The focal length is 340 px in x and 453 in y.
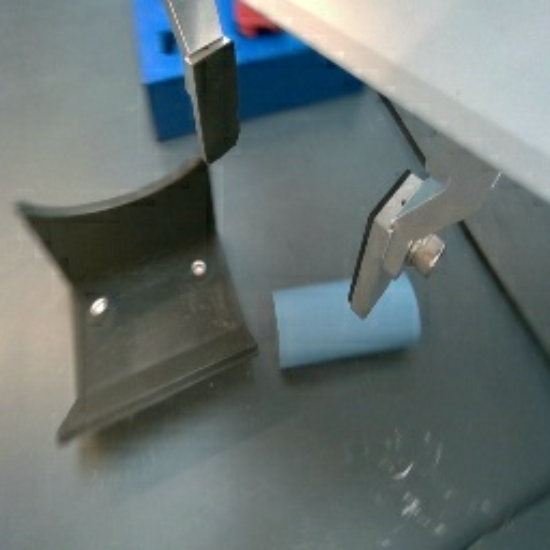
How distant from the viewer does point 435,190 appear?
9.3 centimetres

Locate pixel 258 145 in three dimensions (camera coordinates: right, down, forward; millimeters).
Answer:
(-10, -97, 335)

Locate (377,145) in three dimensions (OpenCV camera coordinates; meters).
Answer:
(0.110, -0.099, 0.339)

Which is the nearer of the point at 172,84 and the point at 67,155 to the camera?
the point at 172,84

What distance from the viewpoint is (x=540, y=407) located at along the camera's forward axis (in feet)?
0.77

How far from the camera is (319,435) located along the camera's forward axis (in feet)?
0.73

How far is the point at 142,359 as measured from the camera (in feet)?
0.77

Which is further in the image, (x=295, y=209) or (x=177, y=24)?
(x=295, y=209)

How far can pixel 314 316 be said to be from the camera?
22.7cm

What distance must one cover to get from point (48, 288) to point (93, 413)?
11.3 cm

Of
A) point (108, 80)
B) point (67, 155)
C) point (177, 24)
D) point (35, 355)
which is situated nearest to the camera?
point (177, 24)

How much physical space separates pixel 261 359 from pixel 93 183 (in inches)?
7.96

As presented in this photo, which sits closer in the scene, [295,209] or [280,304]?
[280,304]

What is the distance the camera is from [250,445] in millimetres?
220

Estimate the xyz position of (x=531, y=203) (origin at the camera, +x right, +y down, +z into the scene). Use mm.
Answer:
(204, -42, 258)

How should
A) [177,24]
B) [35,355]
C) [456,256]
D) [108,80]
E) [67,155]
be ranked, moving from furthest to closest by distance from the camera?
[108,80] > [67,155] > [456,256] > [35,355] > [177,24]

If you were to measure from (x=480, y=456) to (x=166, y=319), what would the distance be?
0.747ft

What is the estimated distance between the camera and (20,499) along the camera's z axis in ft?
0.67

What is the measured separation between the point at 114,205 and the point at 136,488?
0.14m

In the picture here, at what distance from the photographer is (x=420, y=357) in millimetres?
248

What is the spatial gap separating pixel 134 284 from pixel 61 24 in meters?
0.32

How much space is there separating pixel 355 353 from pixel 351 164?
0.15 meters

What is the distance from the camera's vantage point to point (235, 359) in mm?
205
